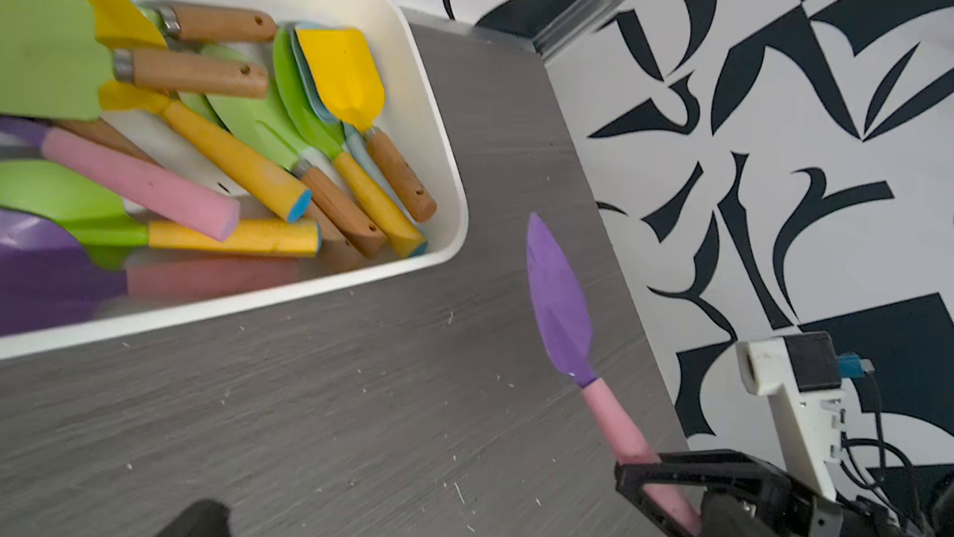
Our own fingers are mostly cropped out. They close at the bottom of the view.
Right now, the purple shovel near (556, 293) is 240 mm from the gripper tips.
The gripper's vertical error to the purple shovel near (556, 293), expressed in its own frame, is 83 mm down.
